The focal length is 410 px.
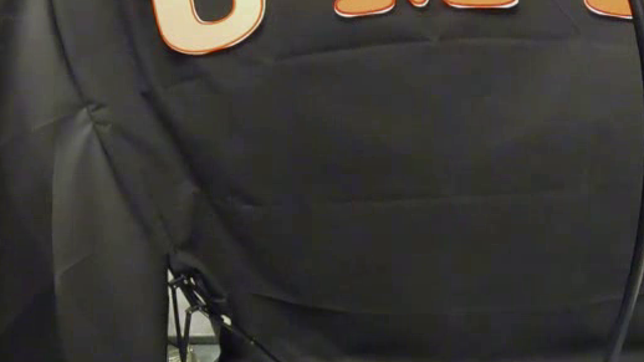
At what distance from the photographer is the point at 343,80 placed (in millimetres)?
702

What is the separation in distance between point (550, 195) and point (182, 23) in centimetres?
83.1

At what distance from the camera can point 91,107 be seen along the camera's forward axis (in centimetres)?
80.4

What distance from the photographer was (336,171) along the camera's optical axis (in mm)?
768

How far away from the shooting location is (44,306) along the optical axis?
0.77 meters

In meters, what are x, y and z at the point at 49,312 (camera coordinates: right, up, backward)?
(-0.695, -0.333, -0.775)

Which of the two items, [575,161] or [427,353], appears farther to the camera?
[427,353]

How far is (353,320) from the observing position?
3.051 ft

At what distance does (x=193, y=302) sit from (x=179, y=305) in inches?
5.05

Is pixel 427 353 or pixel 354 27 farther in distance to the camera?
pixel 427 353

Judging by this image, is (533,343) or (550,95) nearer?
(550,95)

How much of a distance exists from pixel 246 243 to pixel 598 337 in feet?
3.13

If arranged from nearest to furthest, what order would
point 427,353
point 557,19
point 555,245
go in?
point 557,19 < point 555,245 < point 427,353

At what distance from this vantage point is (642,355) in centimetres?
79.0

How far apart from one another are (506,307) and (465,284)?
0.417ft

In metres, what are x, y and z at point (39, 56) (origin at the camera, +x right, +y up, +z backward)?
(-0.653, 0.372, -0.718)

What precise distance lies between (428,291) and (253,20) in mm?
738

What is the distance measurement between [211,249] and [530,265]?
725 millimetres

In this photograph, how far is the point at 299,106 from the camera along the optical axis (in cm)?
74.0

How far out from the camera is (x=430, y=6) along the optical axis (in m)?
0.62

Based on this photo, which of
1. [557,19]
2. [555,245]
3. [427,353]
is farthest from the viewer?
[427,353]

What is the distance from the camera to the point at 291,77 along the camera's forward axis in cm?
72.4

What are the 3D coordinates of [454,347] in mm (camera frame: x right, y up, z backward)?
(345, -476, -897)
